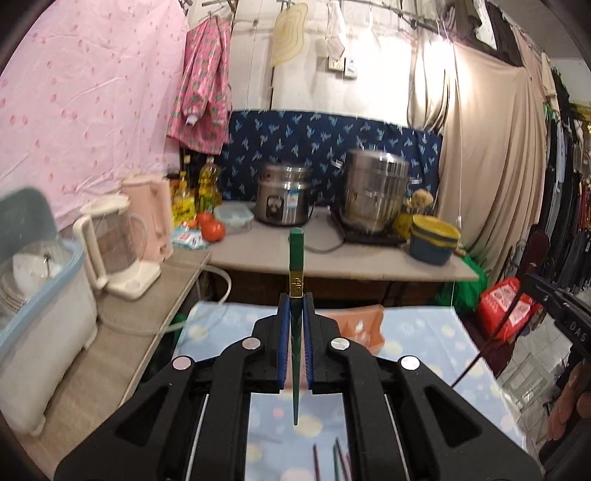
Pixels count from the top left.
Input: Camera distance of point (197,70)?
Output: 0.745 metres
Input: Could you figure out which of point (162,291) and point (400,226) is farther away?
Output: point (400,226)
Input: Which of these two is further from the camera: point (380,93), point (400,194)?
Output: point (380,93)
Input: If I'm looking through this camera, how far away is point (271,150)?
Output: 1.104 metres
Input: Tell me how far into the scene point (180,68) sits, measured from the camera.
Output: 0.756 metres
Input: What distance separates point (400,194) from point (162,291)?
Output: 0.886 metres
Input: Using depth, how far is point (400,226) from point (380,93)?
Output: 0.783 metres
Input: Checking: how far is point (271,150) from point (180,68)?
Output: 0.666 metres
